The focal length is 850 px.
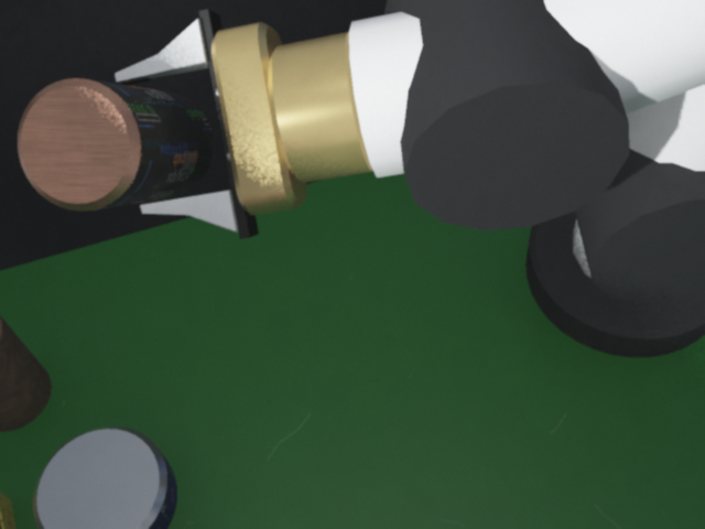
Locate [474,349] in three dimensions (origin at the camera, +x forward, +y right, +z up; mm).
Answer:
(604, 86, -60)

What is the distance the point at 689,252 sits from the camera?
503 mm

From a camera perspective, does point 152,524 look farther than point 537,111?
Yes

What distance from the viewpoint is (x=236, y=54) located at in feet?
1.454

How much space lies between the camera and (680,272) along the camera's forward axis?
0.521 m

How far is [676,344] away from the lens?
22.74 inches

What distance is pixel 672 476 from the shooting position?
544mm

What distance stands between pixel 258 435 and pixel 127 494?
0.095m

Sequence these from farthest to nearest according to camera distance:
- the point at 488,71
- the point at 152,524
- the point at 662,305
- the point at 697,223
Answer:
the point at 662,305, the point at 152,524, the point at 697,223, the point at 488,71

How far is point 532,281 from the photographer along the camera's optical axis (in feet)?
2.005

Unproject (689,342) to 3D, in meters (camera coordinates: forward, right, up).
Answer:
(0.583, 0.230, -0.053)

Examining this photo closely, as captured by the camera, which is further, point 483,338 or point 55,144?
point 483,338

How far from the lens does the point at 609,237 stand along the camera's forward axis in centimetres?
48.4

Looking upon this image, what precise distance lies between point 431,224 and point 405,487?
21.1 cm

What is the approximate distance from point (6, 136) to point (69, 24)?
152 millimetres

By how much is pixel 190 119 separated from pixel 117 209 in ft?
1.750

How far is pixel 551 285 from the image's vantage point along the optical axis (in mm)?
588
